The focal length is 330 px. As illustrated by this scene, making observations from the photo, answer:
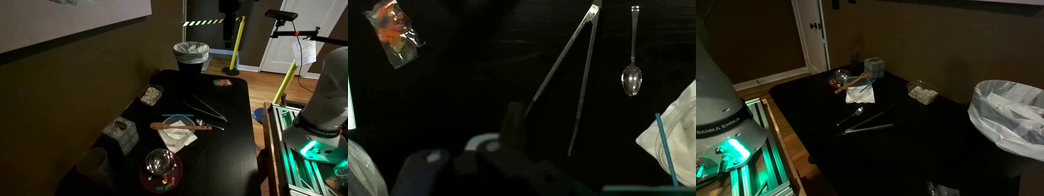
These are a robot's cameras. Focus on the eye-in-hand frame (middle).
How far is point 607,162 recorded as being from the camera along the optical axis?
66.3 centimetres

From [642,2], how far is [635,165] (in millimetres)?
314

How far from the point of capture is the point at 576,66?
63.3 centimetres

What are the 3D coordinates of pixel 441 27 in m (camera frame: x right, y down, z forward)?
(-0.169, -0.149, 0.703)

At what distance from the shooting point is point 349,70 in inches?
31.74

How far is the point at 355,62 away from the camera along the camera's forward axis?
79.5cm

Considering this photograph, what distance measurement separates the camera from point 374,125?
0.82 metres

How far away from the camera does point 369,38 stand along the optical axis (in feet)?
2.51

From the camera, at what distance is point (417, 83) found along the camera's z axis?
0.76 metres

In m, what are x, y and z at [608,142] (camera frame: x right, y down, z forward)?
(0.172, 0.089, 0.651)

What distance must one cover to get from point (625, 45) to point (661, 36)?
0.209ft

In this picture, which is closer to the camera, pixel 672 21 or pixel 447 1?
pixel 672 21

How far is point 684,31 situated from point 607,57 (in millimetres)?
142

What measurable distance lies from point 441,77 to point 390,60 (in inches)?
4.97

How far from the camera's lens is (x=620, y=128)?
0.64 m

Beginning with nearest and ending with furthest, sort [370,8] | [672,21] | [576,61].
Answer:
[672,21] < [576,61] < [370,8]

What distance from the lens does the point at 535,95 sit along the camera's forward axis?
2.198 feet

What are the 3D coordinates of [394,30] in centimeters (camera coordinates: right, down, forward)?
(-27.6, -14.9, 73.9)

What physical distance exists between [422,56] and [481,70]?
13.9 cm

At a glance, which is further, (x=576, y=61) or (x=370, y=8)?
(x=370, y=8)

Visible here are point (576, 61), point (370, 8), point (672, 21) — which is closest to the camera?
point (672, 21)

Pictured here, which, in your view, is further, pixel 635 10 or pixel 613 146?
pixel 613 146

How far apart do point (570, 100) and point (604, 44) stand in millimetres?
129
